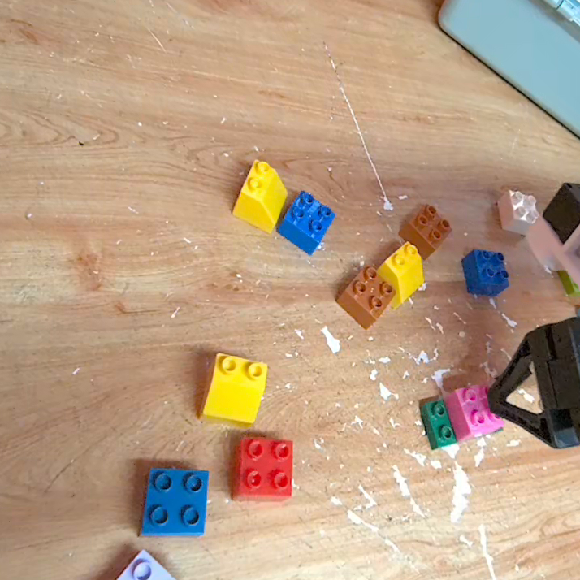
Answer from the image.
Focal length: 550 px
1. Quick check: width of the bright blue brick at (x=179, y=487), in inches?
1.2
